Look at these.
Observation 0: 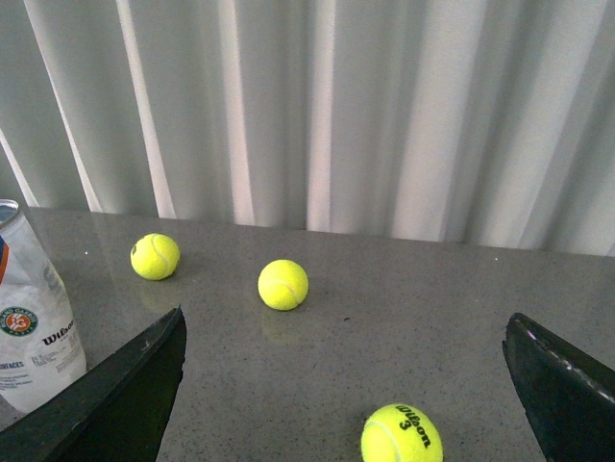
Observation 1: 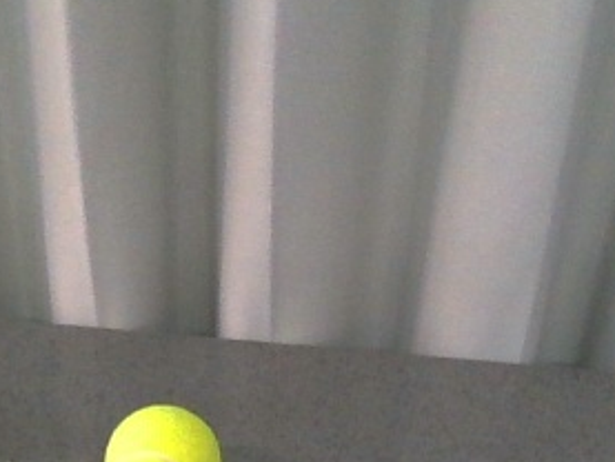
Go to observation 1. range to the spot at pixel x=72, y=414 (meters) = 0.604
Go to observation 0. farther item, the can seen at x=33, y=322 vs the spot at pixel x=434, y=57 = spot at pixel x=434, y=57
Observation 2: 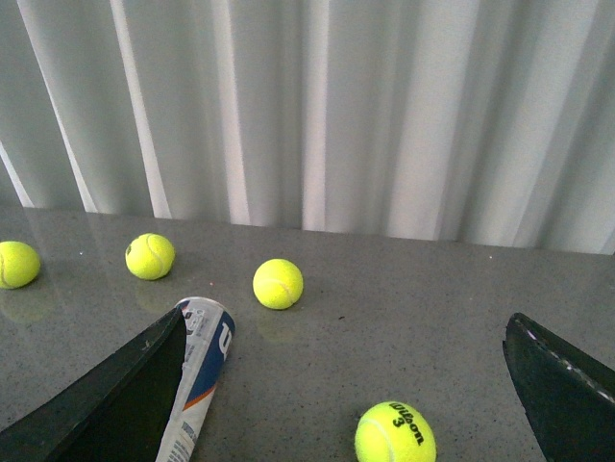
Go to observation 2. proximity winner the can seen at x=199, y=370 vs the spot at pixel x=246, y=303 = can seen at x=199, y=370
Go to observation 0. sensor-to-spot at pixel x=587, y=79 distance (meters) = 0.533
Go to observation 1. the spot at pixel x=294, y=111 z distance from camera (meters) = 0.635
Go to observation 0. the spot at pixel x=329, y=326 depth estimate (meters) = 0.504
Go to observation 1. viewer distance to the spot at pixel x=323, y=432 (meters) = 0.606
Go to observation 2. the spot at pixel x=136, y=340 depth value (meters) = 0.084
